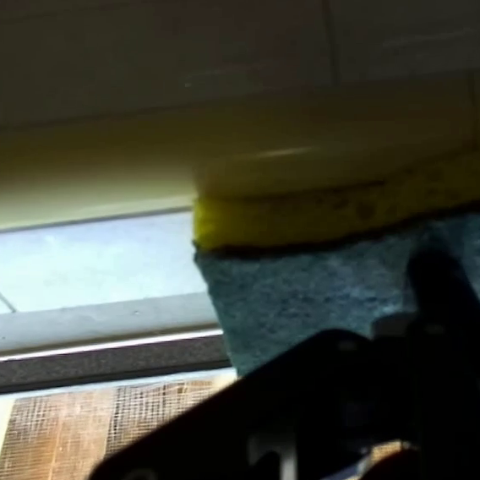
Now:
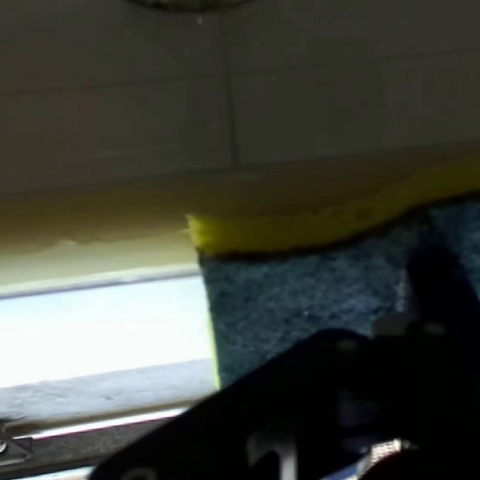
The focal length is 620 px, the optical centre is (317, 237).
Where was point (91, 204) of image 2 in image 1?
out of view
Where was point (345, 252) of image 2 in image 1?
moved
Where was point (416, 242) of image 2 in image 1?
moved
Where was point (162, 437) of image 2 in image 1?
on the gripper
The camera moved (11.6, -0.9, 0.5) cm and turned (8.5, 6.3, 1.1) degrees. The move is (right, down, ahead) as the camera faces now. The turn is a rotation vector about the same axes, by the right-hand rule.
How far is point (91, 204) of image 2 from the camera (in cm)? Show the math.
In image 1: out of view, so can't triangulate
Estimated depth ≈ 16.5 cm
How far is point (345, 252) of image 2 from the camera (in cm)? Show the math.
In image 1: it moved, so can't triangulate
Estimated depth ≈ 15.7 cm
